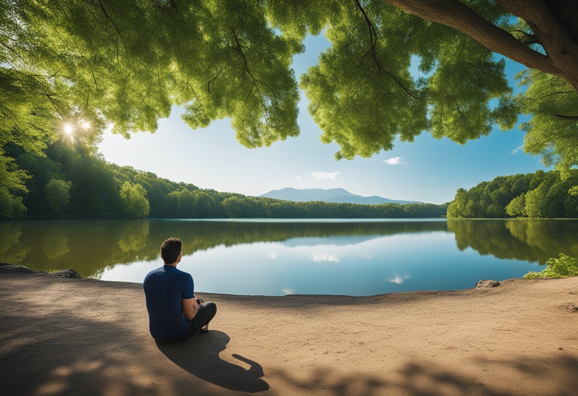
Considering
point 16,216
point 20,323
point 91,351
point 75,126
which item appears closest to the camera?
point 91,351

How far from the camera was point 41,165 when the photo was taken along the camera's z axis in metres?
45.5

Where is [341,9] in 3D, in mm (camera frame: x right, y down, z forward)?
(1204, -4271, 5711)

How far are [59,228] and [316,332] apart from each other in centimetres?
3502

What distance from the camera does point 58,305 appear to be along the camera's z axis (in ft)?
15.0

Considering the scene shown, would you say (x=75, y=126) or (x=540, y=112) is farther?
(x=540, y=112)

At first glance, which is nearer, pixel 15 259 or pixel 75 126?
pixel 75 126

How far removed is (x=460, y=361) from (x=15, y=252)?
18.8 metres

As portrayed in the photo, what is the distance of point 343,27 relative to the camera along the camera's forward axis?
19.9ft

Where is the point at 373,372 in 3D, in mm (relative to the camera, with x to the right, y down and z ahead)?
(837, 1722, 2479)

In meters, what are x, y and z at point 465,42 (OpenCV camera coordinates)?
(4.03, -3.55, 5.73)

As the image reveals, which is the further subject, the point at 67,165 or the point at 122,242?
the point at 67,165

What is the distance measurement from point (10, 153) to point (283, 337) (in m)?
59.7

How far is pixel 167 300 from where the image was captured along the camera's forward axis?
286cm

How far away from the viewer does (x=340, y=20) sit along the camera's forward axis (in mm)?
5801

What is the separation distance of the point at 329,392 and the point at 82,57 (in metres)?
7.53

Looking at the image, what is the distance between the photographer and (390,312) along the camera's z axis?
461 cm

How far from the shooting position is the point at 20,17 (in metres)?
4.77

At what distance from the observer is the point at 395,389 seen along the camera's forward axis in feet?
7.27

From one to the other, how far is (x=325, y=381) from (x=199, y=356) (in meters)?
1.42

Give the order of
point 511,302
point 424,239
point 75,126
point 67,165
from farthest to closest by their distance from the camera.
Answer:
point 67,165 > point 424,239 > point 75,126 > point 511,302

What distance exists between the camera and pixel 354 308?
498cm

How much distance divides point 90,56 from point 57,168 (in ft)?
197
